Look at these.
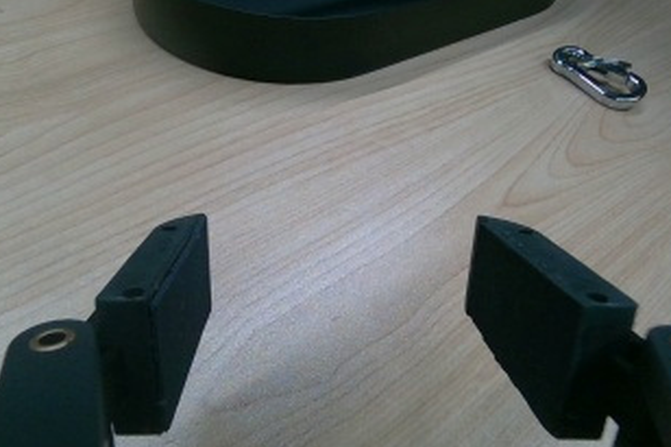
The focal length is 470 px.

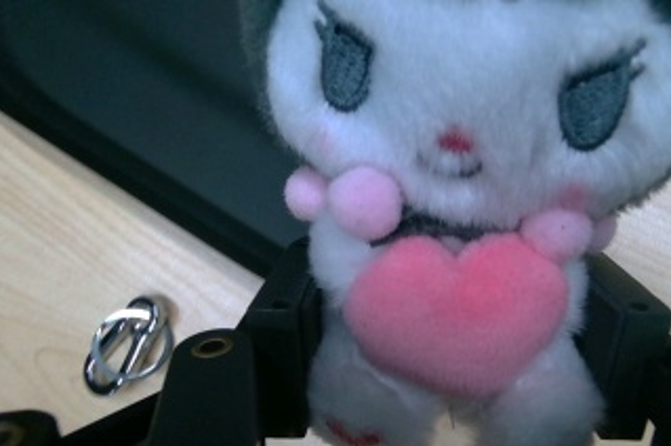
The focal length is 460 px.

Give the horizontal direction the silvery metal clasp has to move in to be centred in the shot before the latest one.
left

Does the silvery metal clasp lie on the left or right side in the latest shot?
left

